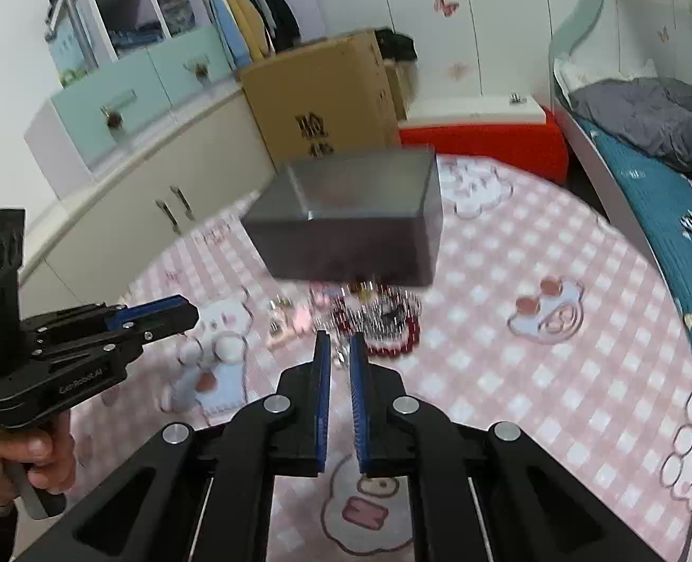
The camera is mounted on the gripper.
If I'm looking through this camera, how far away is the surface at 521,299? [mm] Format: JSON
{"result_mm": 206}
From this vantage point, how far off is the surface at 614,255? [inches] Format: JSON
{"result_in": 7.9}
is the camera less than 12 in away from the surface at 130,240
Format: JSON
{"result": false}
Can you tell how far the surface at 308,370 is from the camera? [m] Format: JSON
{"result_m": 0.096}
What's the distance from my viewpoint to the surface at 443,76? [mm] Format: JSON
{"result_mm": 1351}
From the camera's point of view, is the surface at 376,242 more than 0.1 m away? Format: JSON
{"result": true}
